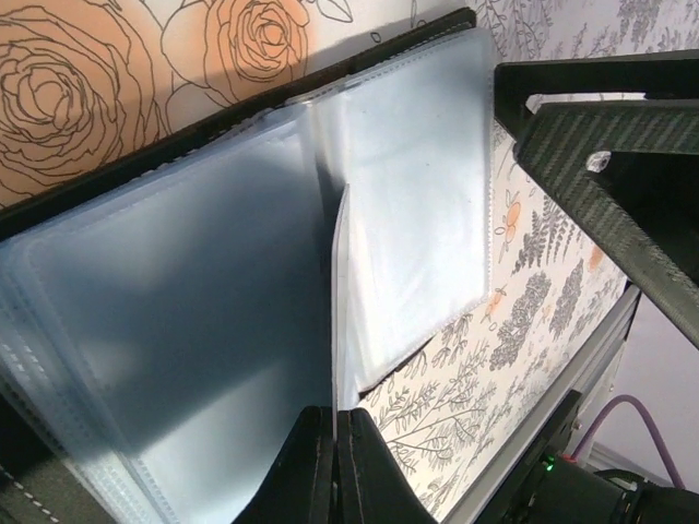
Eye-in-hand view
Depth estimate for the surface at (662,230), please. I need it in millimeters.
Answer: 123 millimeters
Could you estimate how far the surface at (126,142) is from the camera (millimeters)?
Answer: 80 millimeters
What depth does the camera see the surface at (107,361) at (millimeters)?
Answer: 82 millimeters
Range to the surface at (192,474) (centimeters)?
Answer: 10.5 centimeters
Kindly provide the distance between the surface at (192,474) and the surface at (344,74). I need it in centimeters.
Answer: 9.9 centimeters
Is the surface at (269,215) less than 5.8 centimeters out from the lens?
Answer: no
